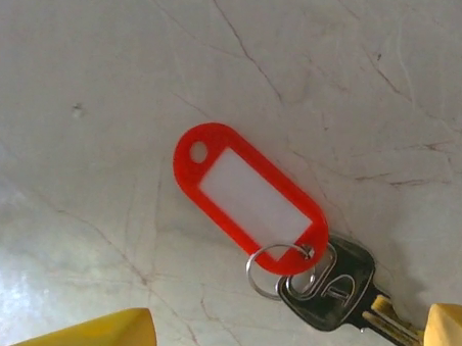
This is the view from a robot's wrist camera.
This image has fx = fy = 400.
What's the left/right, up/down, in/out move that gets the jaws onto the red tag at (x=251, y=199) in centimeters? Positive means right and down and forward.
[-1.0, -2.0, 2.6]

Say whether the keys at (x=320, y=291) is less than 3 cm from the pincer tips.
Yep

